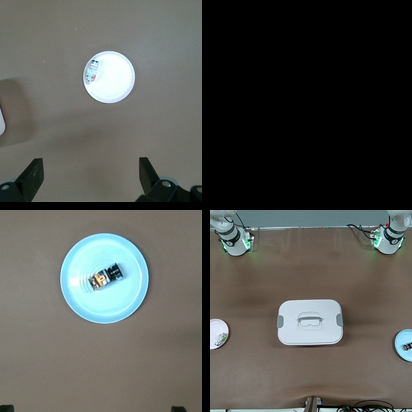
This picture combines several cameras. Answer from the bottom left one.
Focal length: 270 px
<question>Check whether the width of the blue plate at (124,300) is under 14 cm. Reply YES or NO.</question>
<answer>NO</answer>
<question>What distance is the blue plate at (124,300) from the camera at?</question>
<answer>56.7 cm</answer>
